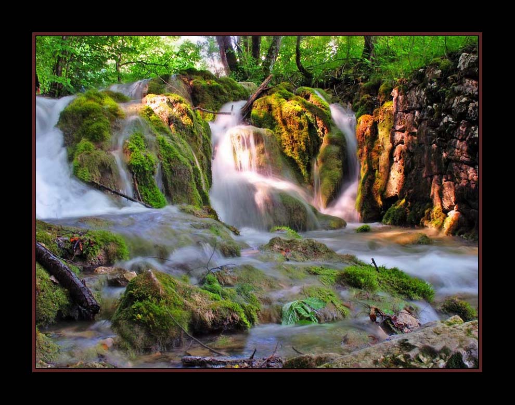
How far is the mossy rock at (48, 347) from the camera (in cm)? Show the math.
Edges: (37, 327), (37, 363)
Real span ~ 21.4 cm
Apparent span = 363 - 327 = 36 px
Focal length ~ 380 px
Distance from the camera = focal length * real span / apparent span = 380 * 21.4 / 36 = 225.9 cm
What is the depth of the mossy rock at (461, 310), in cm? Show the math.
Edges: (442, 303), (477, 317)
Real span ~ 37.2 cm
Apparent span = sqrt((477 - 442)**2 + (317 - 303)**2) = 38 px
Distance from the camera = focal length * real span / apparent span = 380 * 37.2 / 38 = 372.0 cm
